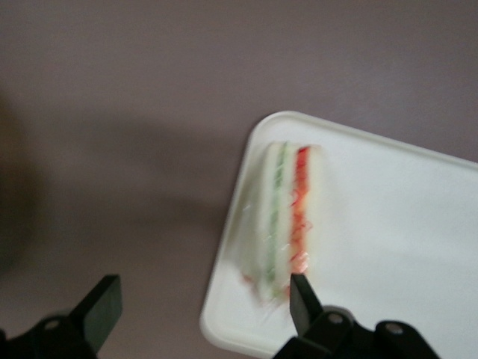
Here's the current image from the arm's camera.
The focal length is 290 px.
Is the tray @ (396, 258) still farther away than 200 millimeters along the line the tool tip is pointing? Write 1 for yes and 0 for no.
0
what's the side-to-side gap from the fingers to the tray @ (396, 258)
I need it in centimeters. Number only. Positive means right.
17.8
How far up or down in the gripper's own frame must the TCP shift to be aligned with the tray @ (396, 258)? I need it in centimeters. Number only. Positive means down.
5.1
